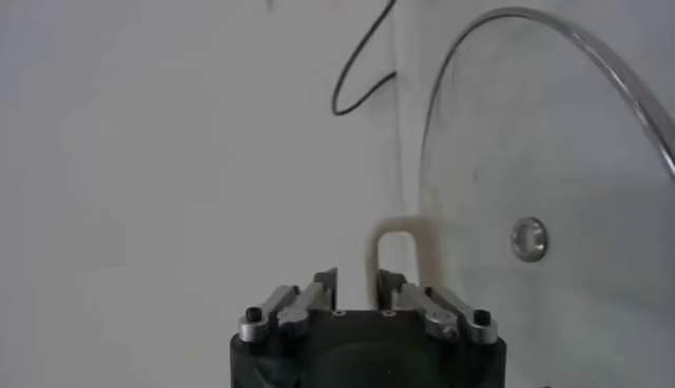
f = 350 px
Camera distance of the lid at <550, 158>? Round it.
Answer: ~8 inches
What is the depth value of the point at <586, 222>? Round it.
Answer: ~7 inches
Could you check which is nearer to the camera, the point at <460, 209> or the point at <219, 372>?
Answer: the point at <460, 209>
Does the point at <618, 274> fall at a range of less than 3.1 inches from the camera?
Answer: no
